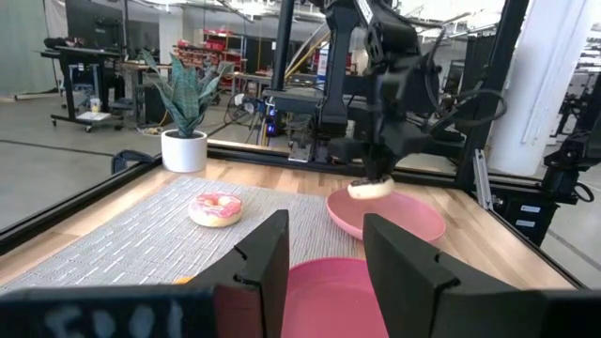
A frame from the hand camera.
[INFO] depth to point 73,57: 332.1 cm.
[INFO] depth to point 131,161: 66.4 cm.
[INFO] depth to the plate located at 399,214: 55.7 cm.
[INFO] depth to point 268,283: 6.5 cm.
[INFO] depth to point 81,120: 342.1 cm.
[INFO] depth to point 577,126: 70.8 cm.
